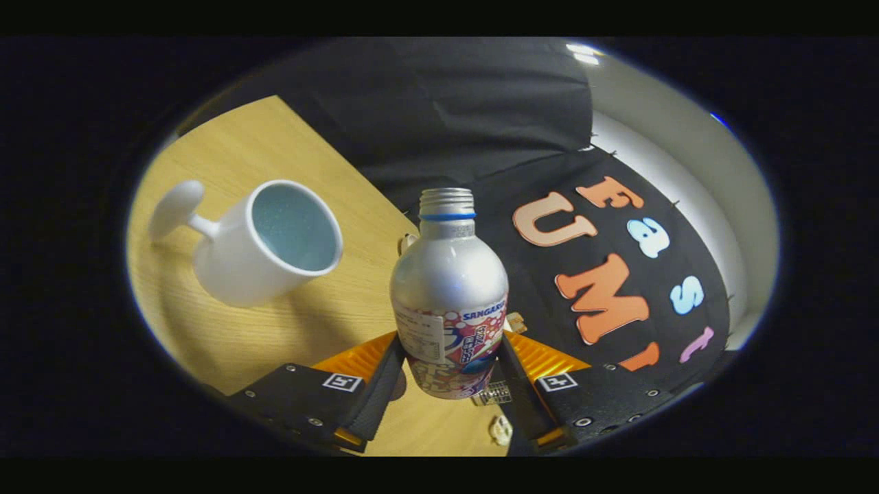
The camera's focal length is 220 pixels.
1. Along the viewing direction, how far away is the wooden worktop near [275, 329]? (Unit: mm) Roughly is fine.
125 millimetres
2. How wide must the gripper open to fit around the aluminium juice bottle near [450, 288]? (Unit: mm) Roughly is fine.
60 millimetres
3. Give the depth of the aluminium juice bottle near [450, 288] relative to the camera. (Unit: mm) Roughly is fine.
98 millimetres
